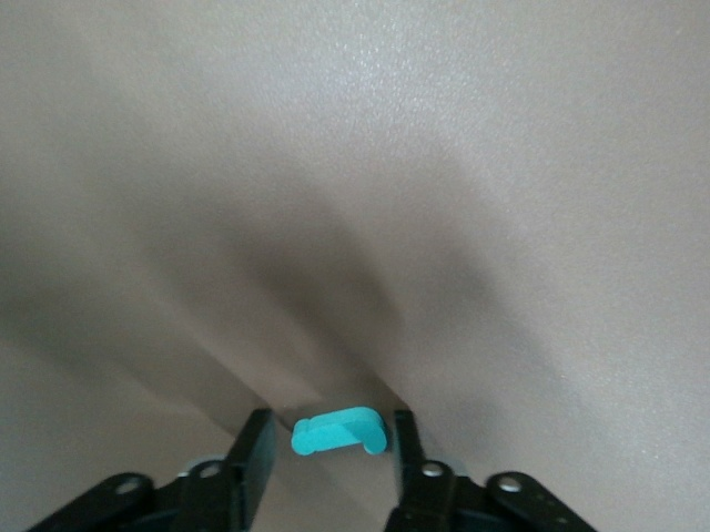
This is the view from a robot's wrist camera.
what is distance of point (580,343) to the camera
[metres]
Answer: It's about 0.146 m away.
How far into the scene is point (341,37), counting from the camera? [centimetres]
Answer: Depth: 12.2 cm.
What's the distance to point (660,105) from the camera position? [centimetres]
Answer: Looks like 12.6 cm.
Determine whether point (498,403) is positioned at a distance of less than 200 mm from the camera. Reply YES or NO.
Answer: YES
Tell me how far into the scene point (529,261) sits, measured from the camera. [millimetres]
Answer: Close to 139 mm.
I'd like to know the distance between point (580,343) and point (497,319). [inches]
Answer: Just about 1.2 in.
